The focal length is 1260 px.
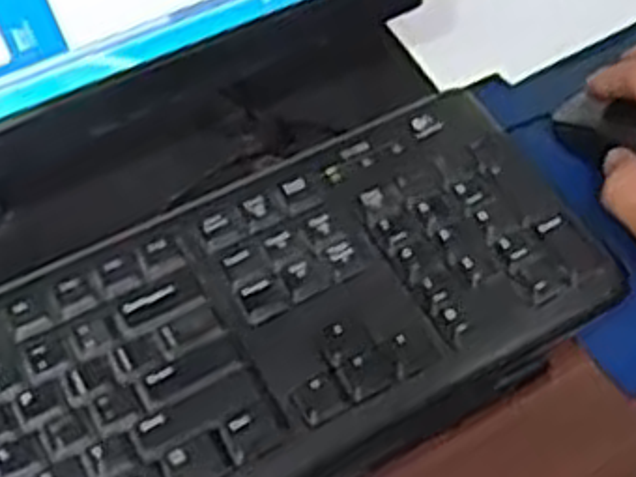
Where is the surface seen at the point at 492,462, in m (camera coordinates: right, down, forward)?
(0.067, 0.086, 0.485)

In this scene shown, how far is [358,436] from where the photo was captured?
500mm

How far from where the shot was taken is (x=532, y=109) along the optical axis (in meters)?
0.622

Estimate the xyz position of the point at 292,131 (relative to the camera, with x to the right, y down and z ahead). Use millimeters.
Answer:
(-11, -54, 657)

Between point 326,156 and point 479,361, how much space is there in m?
0.138

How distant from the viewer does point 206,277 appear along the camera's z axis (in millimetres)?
556

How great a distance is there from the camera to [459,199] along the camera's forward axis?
0.560 m

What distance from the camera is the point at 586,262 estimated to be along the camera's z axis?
0.527m

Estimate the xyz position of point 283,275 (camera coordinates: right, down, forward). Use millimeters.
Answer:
(-13, 15, 548)

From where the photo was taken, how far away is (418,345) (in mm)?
515

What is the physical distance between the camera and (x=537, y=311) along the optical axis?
1.702 feet

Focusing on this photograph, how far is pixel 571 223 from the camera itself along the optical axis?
0.539m

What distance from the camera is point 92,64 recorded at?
54.8 centimetres
